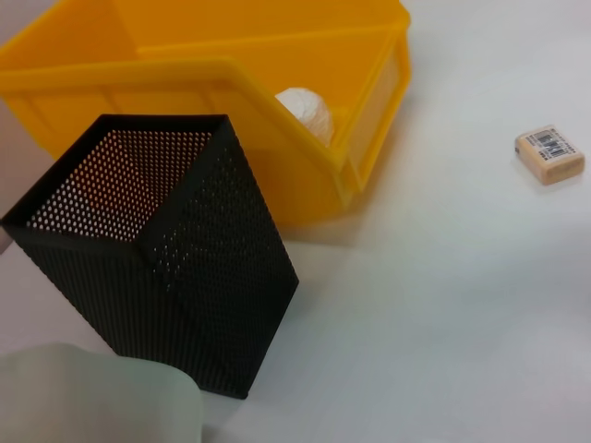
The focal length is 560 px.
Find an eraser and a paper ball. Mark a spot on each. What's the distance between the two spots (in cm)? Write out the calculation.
Eraser: at (549, 155), depth ≈ 29.6 cm
Paper ball: at (305, 111), depth ≈ 33.6 cm
Difference in the image plane ≈ 13.0 cm
Depth difference = 33.6 - 29.6 = 4.0 cm
Total distance = √(difference in the image plane² + depth difference²) = √(13.0² + 4.0²) = 13.6 cm
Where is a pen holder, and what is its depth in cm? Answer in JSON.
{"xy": [157, 277], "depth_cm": 20.2}
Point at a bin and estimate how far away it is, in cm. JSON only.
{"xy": [231, 83], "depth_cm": 25.1}
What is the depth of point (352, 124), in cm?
28.5
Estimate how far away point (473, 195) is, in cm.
31.0
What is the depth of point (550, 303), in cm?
25.0
